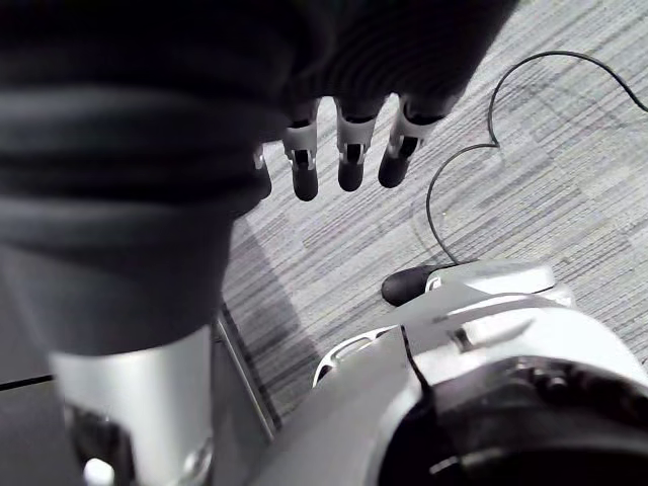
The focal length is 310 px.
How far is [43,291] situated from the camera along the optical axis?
5.2 cm

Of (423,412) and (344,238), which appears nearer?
(423,412)

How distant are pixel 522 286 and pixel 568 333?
1.012 ft

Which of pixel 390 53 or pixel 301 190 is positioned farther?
pixel 301 190

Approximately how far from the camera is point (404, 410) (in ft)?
0.317

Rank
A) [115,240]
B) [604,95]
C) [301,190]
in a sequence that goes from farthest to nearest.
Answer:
1. [604,95]
2. [301,190]
3. [115,240]

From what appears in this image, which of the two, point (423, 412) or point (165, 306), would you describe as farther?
point (423, 412)

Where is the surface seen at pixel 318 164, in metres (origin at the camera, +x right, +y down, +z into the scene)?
(0.007, -0.201, 0.699)

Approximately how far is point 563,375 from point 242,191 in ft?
0.357

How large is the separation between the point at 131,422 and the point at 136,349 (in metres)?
0.019

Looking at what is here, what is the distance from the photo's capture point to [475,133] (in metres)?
0.605

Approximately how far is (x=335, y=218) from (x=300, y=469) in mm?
596

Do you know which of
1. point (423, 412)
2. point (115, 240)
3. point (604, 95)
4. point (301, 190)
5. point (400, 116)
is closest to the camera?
point (115, 240)

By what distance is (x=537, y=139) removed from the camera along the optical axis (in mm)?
570

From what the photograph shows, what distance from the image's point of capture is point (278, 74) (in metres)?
0.056

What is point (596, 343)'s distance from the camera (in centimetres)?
11.3

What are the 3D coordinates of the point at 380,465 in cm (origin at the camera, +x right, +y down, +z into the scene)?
(1.8, 6.0, 8.6)

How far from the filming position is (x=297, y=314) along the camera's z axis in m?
0.669

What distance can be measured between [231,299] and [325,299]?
236 millimetres

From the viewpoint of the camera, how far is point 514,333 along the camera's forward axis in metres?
0.115

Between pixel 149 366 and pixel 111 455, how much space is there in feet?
0.078

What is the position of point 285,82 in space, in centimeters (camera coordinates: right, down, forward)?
(-0.6, -3.4, 6.1)

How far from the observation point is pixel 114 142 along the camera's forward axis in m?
0.043
